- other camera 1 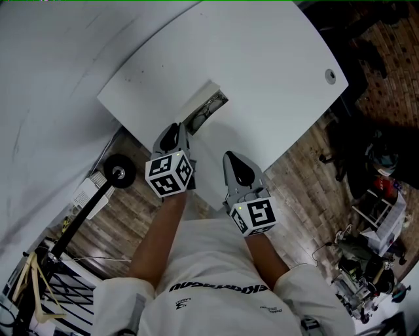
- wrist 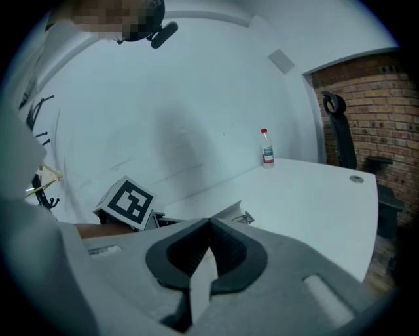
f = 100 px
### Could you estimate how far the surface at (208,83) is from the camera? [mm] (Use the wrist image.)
around 462 millimetres

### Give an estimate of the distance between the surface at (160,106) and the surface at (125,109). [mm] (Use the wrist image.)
around 186 millimetres

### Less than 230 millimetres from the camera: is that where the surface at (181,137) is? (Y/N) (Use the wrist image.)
N

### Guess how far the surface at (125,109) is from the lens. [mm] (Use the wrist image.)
around 366 millimetres

